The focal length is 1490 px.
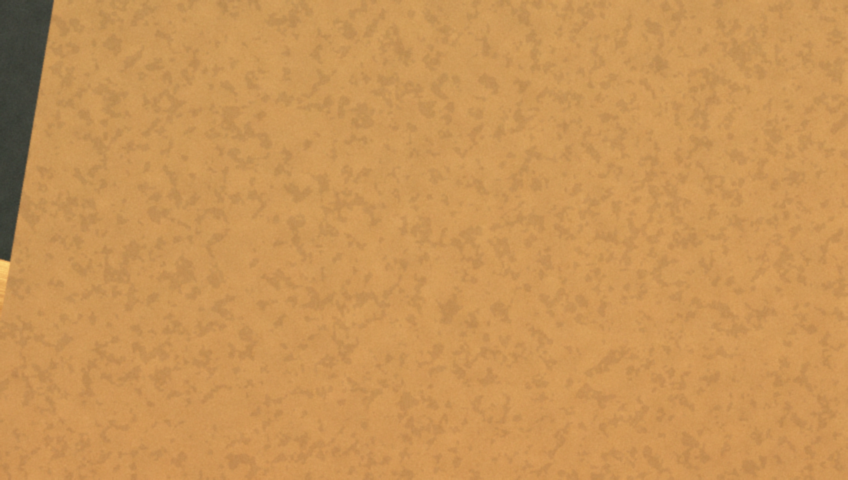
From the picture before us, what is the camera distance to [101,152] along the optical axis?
283 mm

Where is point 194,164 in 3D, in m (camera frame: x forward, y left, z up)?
(0.285, 0.044, 0.014)

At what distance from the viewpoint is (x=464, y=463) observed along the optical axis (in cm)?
30.1

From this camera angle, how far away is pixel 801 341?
307 mm

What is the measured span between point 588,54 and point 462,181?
3.5cm

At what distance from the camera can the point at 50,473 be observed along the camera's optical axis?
0.290 meters

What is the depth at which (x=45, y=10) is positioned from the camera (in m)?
2.619

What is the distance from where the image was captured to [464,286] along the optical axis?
11.65 inches

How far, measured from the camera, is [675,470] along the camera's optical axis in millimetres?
307

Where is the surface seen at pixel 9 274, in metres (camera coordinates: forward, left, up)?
(0.284, 0.079, -0.007)

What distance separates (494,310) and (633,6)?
0.216 feet

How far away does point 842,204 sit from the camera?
0.304 metres

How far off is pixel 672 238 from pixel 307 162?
7.5cm

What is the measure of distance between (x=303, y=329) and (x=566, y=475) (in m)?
0.062

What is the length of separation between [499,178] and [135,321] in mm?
76

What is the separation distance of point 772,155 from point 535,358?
0.206ft

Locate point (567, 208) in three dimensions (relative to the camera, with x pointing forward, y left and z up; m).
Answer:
(0.296, -0.029, 0.006)

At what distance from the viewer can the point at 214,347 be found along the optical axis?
0.955 ft
